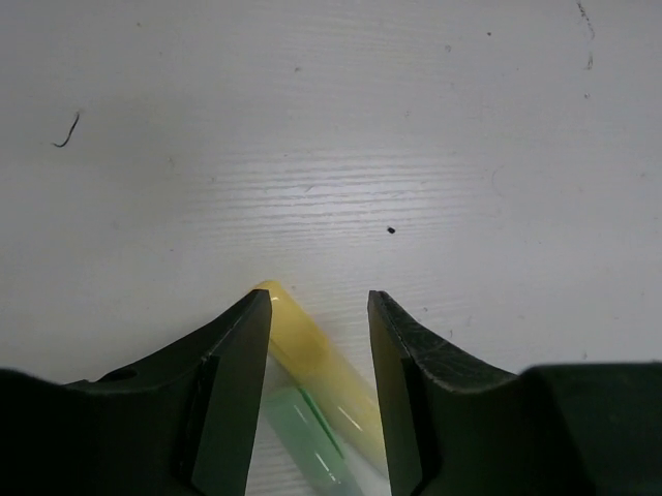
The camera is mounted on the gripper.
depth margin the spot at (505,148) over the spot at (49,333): 5 centimetres
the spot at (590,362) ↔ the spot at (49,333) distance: 28 centimetres
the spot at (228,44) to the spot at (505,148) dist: 16 centimetres
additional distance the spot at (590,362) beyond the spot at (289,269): 4 centimetres
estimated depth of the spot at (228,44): 20 centimetres
